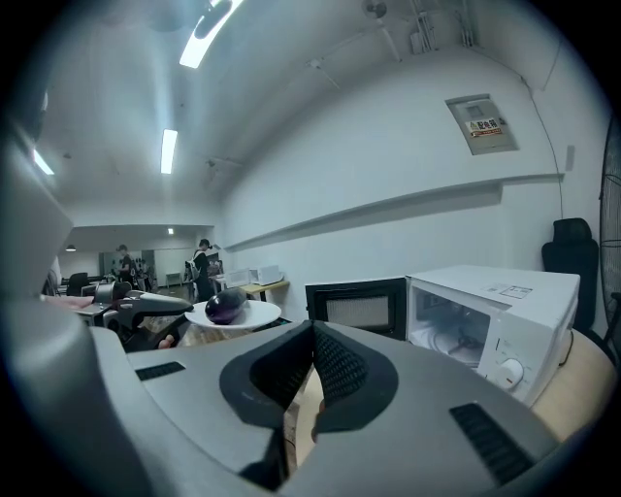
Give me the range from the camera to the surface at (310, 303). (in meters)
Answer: It's about 0.51 m away.
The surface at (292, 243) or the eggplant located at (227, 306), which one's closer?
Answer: The eggplant located at (227, 306), by the look of it.
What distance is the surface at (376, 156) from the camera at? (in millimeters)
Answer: Its depth is about 1097 mm.
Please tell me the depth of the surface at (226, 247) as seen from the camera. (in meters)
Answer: 3.50 m.
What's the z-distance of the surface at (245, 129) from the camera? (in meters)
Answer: The depth is 1.89 m.
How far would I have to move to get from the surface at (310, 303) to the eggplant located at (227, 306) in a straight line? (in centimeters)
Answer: Roughly 36 cm in a straight line.
